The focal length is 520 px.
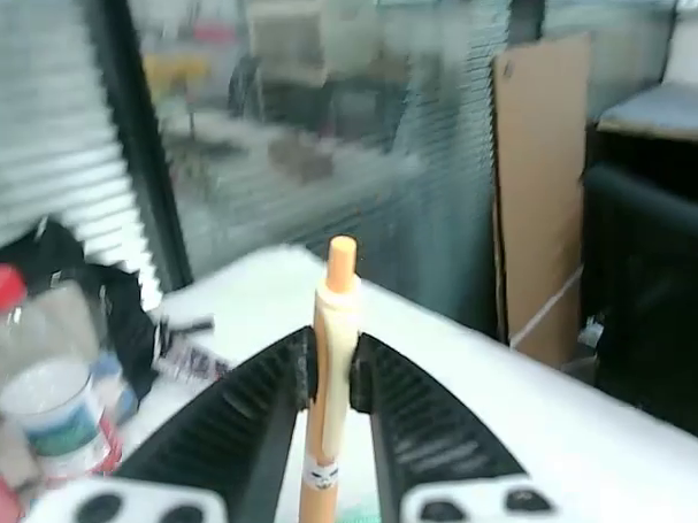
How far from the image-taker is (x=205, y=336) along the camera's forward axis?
0.650 metres

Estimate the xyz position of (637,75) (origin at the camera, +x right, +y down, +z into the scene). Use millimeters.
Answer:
(884, -571, 1582)

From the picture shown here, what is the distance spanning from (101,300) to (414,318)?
1.165 feet

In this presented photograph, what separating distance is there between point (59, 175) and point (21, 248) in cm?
21.2

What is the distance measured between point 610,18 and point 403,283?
90.7 centimetres

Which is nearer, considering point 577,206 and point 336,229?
point 336,229

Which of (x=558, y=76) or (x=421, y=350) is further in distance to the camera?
(x=558, y=76)

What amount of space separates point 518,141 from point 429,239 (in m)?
0.287

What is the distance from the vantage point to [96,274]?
48.9 centimetres

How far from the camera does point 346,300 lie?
0.139 m

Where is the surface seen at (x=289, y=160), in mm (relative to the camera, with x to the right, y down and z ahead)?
(-96, -163, 835)

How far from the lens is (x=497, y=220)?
116.1 centimetres

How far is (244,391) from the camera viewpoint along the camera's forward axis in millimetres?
103

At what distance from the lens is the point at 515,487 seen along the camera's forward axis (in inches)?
3.04

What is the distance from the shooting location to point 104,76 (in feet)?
2.029

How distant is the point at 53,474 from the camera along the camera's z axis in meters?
0.414

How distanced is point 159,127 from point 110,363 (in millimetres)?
325

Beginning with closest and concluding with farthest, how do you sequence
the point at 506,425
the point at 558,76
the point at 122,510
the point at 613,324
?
the point at 122,510 → the point at 506,425 → the point at 613,324 → the point at 558,76

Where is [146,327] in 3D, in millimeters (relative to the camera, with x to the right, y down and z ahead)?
(-208, 67, 538)

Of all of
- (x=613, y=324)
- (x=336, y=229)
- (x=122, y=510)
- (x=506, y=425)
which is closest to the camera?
(x=122, y=510)

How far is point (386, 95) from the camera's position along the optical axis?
925mm

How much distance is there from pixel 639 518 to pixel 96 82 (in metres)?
0.702

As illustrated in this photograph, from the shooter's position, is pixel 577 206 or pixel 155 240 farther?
pixel 577 206
